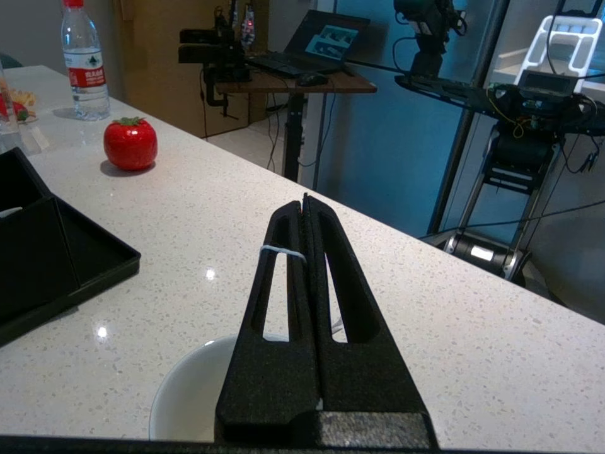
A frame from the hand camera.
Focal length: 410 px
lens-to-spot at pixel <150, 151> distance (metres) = 0.569
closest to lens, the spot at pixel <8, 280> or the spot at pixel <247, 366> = spot at pixel <247, 366>
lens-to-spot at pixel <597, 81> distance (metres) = 1.249
